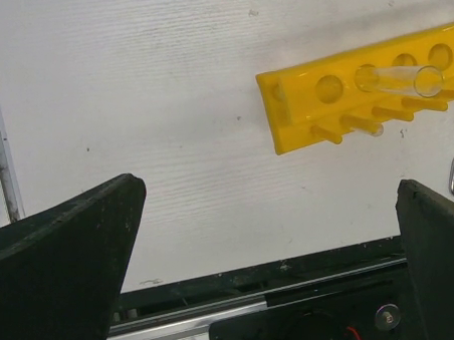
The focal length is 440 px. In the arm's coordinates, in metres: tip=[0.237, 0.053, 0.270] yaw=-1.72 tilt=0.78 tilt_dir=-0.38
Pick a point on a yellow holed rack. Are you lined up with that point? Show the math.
Yellow holed rack: at (318, 107)
Going straight down, the gripper lands at: (218, 119)
Offset right in the image ~ 0.070 m
Offset up in the image ~ 0.016 m
Image right, in the arm's axes = (cos(yaw), sin(yaw)) = (cos(-1.72), sin(-1.72)) = (-0.149, -0.989)
Image up, in the arm's axes = (-sin(yaw), cos(yaw)) = (0.989, -0.149)
Move = offset right * image right + offset up * image up = 0.070 * (-0.149, -0.989) + 0.016 * (0.989, -0.149) = (0.005, -0.072) m
Target = tip + move = (0.237, 0.053) + (0.005, -0.072) = (0.242, -0.019) m
Distance to move = sqrt(0.005**2 + (-0.072)**2) = 0.072 m
Lined up (within 0.02 m)? 0.072 >= 0.02, so no
